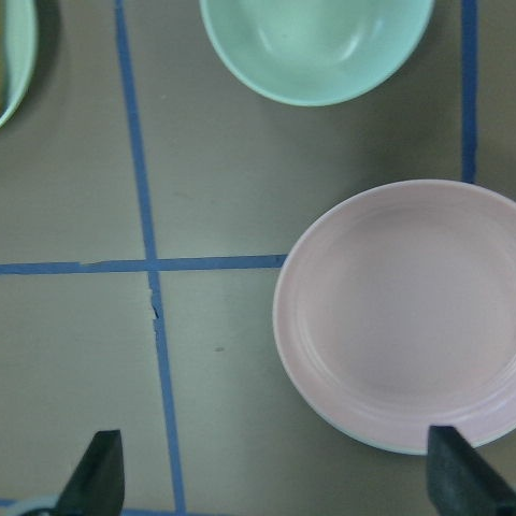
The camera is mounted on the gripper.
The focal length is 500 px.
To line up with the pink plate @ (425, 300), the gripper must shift right.
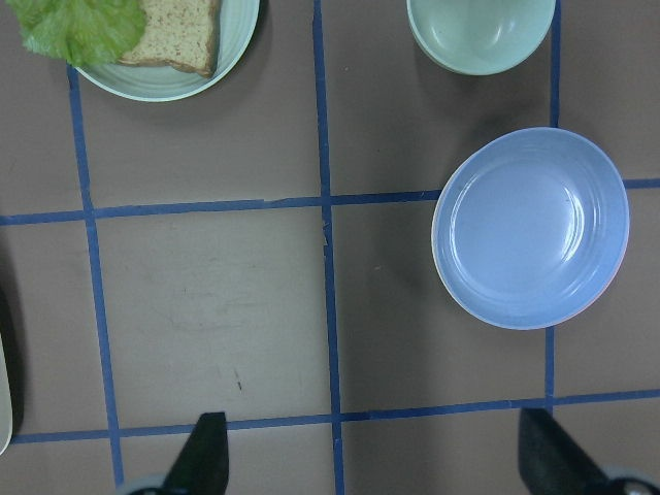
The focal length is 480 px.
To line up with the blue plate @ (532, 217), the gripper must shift right.
